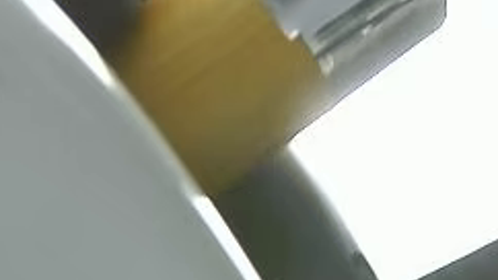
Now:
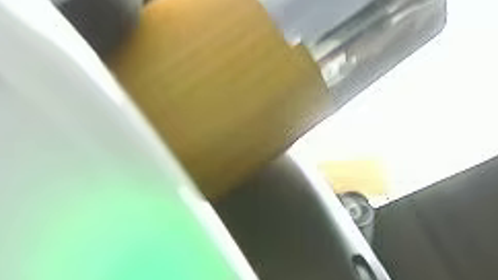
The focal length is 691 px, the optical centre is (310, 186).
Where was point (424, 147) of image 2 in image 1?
[414, 238]
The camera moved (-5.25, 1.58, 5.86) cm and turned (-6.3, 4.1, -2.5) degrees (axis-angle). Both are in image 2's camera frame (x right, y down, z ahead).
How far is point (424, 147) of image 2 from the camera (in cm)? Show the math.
Same point in image 1: (414, 238)
Lens distortion: small
With the camera's turn undone = (414, 238) rotated by (6.3, -4.1, 2.5) degrees = (363, 165)
Shift in x = 363 - 424 = -61 px
Pixels from centre = 363 - 310 = 53 px
Depth = (focal length * move right - pixels from centre * move ahead) / shift = (691 * (-5.25) - 53 * 5.86) / (-61) = (-3627.75 - 310.58) / (-61) = -3938.33 / (-61) = 64.6 cm
